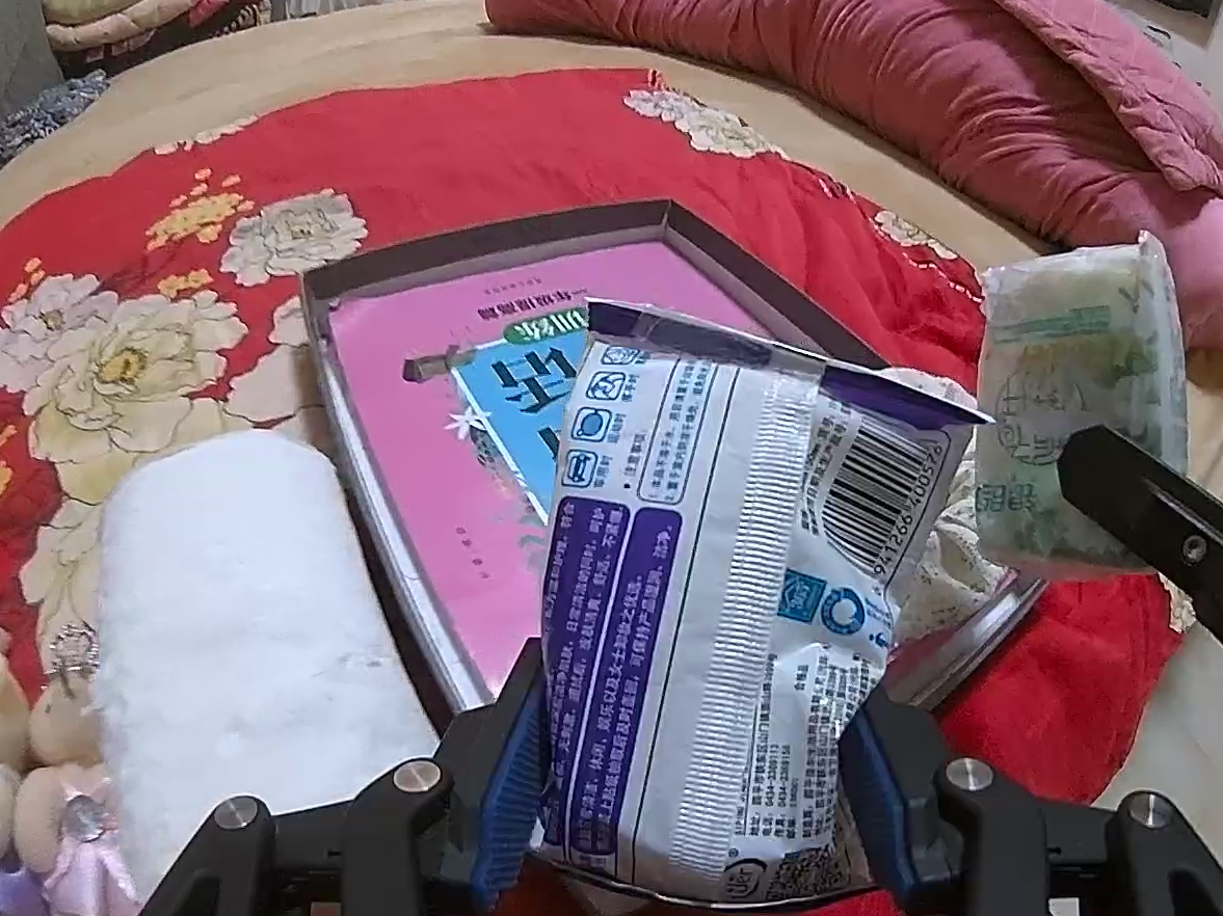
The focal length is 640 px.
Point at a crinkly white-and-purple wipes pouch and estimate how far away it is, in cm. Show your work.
Location: (745, 494)
Opposite edges: (546, 574), (885, 658)
Size in the image = √((885 - 546)² + (658 - 574)²) = 349 px
Physical size ≈ 5.6 cm
Distance from the camera = focal length × physical size / size in the image = 640 × 5.6 / 349 = 10.3 cm
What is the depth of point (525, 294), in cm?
31.5
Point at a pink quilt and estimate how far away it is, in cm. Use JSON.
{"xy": [936, 35], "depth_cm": 55.1}
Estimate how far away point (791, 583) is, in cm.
9.6
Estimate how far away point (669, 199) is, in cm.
36.3
